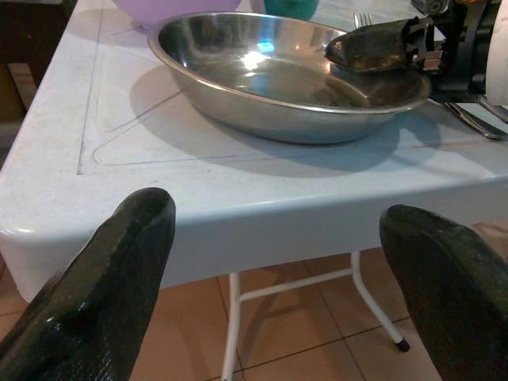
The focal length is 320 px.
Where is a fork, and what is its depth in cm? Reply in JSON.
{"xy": [456, 110], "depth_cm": 22.5}
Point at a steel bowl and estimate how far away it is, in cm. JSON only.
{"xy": [255, 71], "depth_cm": 24.6}
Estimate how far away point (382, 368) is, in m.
0.816
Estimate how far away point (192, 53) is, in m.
0.227
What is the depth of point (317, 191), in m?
0.148
